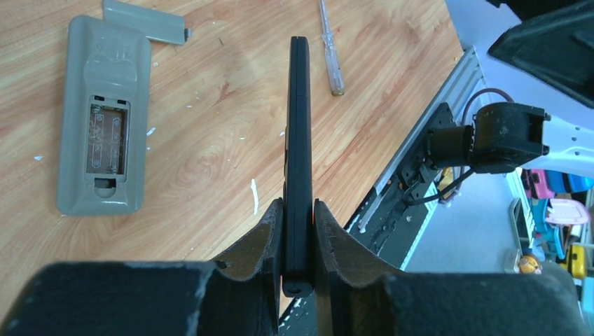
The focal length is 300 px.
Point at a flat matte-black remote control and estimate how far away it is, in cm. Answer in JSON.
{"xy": [299, 126], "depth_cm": 14.9}
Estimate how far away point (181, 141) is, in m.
0.248
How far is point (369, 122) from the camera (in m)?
0.406
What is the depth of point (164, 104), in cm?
24.1
